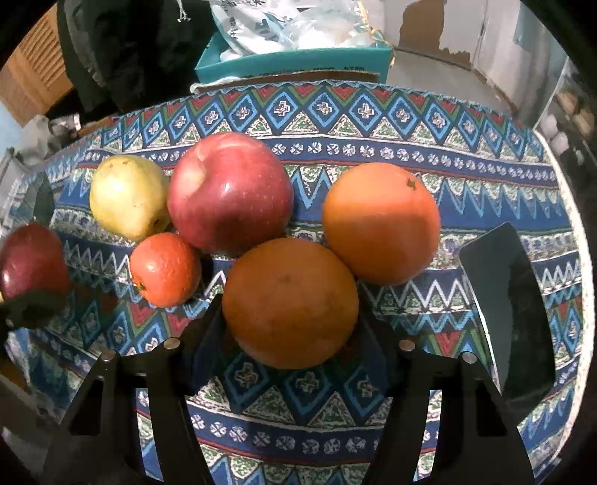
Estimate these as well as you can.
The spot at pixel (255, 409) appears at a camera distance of 109 millimetres.
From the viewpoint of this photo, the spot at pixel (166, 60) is 391 millimetres away.
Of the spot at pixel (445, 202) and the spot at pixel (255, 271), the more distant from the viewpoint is the spot at pixel (445, 202).
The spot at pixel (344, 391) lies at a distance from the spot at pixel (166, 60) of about 708 millimetres.
